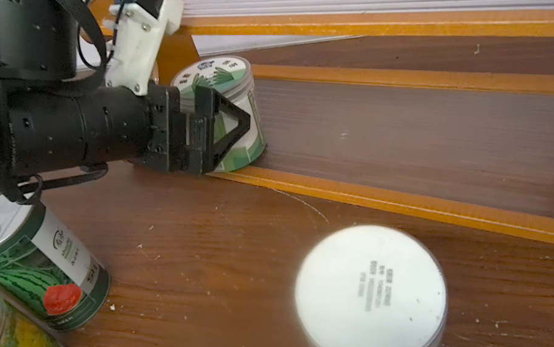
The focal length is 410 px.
<question>pixel (340, 299) further from lens than the leaf-lidded jar at (213, 72)
A: No
B: Yes</question>
<answer>A</answer>
<question>What's the distance from my viewpoint to pixel (430, 6)?
A: 7.3cm
B: 15.7cm
C: 3.4cm
D: 33.7cm</question>
<answer>D</answer>
<question>Depth reading at pixel (275, 167)?
A: 46.2cm
B: 32.1cm</question>
<answer>A</answer>
<question>Depth check: is pixel (41, 157) in front of pixel (262, 285) from the camera's point of view?
A: Yes
B: No</question>
<answer>A</answer>
<question>Which one is more distant from the lens: pixel (247, 89) or pixel (67, 11)?
A: pixel (67, 11)
B: pixel (247, 89)</question>
<answer>B</answer>
<question>Estimate, in the real 3D scene, the distance from the leaf-lidded jar at (213, 72) to pixel (340, 299).
A: 13.2cm
B: 6.5cm
C: 3.2cm
D: 26.5cm</question>
<answer>D</answer>
<question>distance pixel (262, 285) and pixel (275, 167)
A: 9.3cm
B: 13.4cm</question>
<answer>B</answer>
